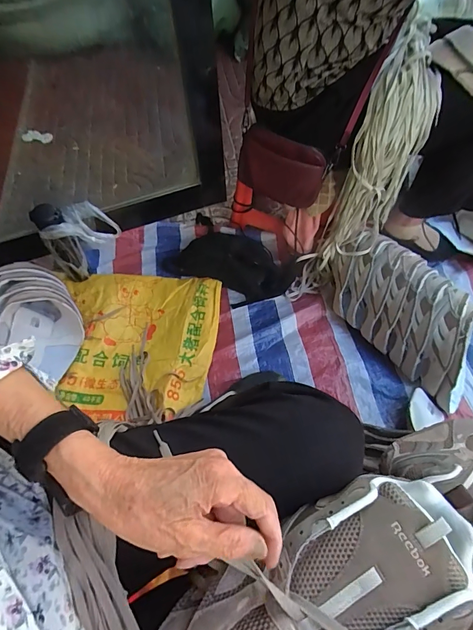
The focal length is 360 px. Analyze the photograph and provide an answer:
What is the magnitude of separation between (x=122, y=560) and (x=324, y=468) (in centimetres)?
21.9

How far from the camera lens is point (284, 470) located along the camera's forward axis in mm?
316

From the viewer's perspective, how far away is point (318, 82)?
0.661 m

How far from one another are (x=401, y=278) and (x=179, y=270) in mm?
569

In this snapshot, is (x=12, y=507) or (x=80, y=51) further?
(x=80, y=51)

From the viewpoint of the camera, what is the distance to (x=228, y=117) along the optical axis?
1487 mm

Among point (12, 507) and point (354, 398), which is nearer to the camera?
point (12, 507)

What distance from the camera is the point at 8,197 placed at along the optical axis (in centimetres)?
117.9

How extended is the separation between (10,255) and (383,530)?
0.979m

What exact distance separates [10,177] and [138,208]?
575 millimetres

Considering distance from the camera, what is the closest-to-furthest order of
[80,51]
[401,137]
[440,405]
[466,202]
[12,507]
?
1. [12,507]
2. [401,137]
3. [440,405]
4. [466,202]
5. [80,51]

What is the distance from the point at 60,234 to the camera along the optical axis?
835 millimetres

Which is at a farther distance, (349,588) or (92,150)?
(92,150)

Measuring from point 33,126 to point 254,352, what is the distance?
4.061ft

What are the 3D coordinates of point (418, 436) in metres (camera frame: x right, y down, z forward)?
(0.306, 0.204, 0.611)

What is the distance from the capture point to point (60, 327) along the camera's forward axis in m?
0.873

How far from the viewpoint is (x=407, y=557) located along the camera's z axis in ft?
0.888

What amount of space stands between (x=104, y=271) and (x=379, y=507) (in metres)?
0.923

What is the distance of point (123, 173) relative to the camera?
1230 millimetres

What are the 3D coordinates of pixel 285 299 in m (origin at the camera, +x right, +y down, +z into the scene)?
(0.129, -0.041, 0.963)

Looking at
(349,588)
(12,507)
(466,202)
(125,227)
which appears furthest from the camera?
(125,227)

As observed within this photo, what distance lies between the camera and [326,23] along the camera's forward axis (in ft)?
1.973

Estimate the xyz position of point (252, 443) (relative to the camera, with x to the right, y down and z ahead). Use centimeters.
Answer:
(1.5, 11.6, 32.6)
